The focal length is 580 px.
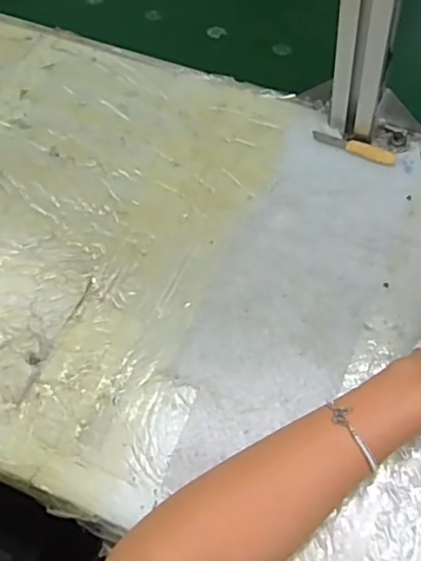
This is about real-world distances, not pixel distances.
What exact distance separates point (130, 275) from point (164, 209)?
0.071m

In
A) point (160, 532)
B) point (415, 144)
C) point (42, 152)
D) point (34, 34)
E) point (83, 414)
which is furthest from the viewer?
point (34, 34)

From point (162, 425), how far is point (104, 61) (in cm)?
39.2

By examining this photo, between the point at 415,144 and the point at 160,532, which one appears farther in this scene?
the point at 415,144

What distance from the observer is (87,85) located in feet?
2.024

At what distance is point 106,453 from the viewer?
0.454m

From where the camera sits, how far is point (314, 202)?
1.721 ft

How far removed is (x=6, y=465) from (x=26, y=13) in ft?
1.680

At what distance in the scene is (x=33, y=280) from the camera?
52.9 centimetres

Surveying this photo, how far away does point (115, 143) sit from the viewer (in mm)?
581

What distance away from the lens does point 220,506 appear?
382mm

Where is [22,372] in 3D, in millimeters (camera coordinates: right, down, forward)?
(-149, 73, 494)

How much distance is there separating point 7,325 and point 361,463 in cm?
31.1

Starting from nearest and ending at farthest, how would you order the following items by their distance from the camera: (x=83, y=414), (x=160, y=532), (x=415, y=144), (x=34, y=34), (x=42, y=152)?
(x=160, y=532) → (x=83, y=414) → (x=415, y=144) → (x=42, y=152) → (x=34, y=34)

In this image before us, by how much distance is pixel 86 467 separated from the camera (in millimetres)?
452

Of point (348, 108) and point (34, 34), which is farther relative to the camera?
point (34, 34)

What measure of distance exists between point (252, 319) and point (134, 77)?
297mm

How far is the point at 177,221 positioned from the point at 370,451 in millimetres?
264

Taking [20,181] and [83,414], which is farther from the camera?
[20,181]

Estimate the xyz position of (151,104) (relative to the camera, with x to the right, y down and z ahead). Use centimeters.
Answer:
(-5.7, -18.0, 59.5)

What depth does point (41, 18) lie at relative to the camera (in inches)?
26.98

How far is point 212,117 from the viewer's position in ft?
1.892

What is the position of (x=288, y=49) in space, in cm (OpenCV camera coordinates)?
(8.6, -25.1, 61.7)
